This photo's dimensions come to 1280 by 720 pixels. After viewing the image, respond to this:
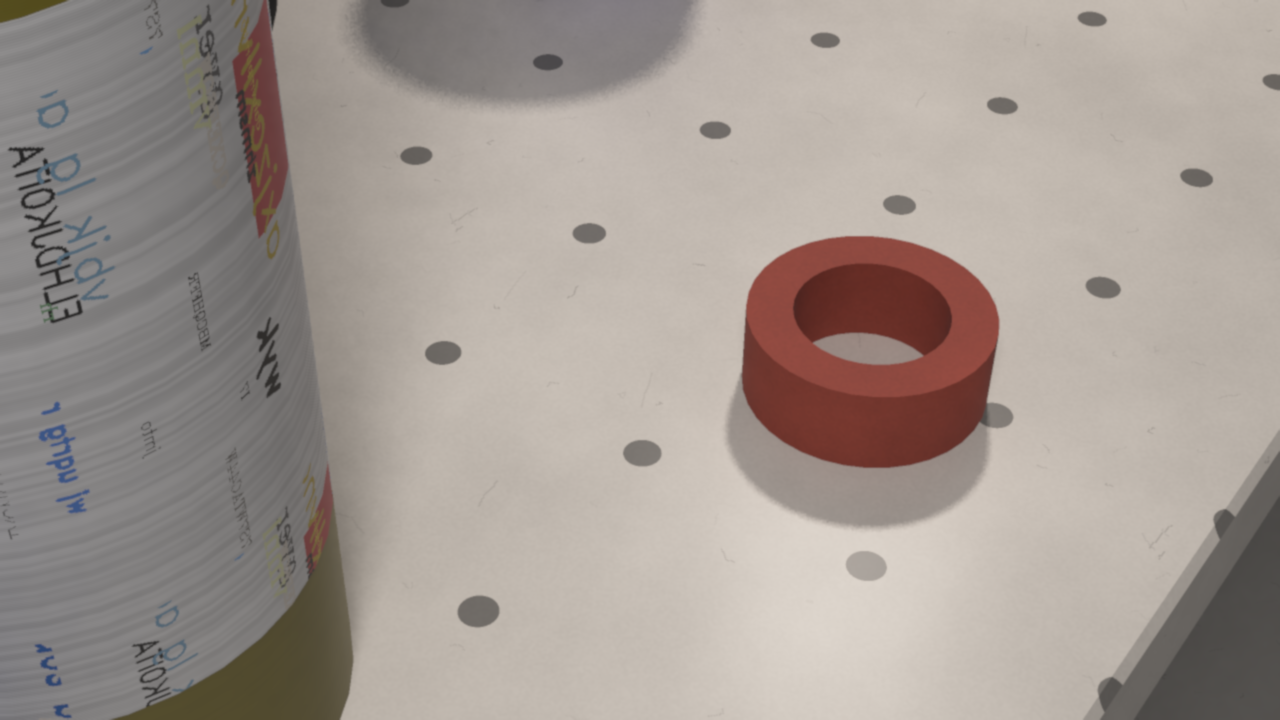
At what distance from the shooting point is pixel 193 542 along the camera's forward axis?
0.881ft

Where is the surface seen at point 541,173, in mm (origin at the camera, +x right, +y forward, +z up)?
(-23, 452, 44)

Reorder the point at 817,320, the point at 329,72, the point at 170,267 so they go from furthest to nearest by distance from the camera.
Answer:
the point at 329,72
the point at 817,320
the point at 170,267

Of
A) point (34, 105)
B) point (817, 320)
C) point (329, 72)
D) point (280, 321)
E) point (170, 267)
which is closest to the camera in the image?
point (34, 105)

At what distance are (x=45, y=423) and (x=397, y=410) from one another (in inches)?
5.91

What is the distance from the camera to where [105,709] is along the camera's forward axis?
0.911 ft

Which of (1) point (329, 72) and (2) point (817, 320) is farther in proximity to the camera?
(1) point (329, 72)

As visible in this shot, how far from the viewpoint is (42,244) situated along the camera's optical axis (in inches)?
8.88

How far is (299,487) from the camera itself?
289mm

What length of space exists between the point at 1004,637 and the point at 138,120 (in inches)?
7.50

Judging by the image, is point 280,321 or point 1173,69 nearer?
point 280,321

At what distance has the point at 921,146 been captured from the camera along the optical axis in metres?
0.463

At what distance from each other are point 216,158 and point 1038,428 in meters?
0.203

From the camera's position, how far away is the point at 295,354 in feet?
0.914

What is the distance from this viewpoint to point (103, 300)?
9.26 inches

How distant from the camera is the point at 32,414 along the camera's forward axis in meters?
0.240

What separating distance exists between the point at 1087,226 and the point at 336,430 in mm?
179

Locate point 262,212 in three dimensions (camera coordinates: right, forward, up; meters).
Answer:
(-0.051, 0.256, 0.020)

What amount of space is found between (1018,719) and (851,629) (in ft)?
0.112

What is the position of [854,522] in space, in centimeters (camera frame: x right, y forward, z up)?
(4.1, 36.7, -3.1)

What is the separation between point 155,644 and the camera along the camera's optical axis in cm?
27.5

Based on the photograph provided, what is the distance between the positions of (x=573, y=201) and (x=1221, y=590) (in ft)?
2.884

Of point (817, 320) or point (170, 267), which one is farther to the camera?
point (817, 320)
